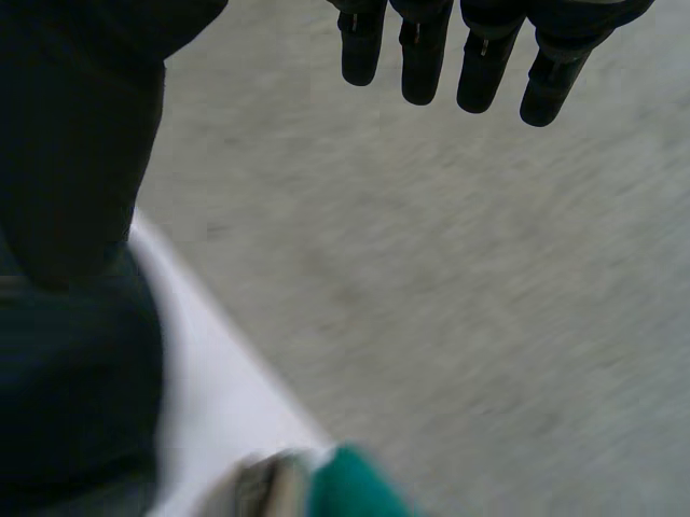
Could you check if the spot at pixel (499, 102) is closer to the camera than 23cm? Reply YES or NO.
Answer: NO
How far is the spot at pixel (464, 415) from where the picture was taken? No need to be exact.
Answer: 59cm from the camera.
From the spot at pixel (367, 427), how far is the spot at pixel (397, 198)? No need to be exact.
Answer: ~33cm
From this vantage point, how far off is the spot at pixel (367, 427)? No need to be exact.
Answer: 61cm.
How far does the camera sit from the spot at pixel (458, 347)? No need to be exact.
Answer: That's 58cm.
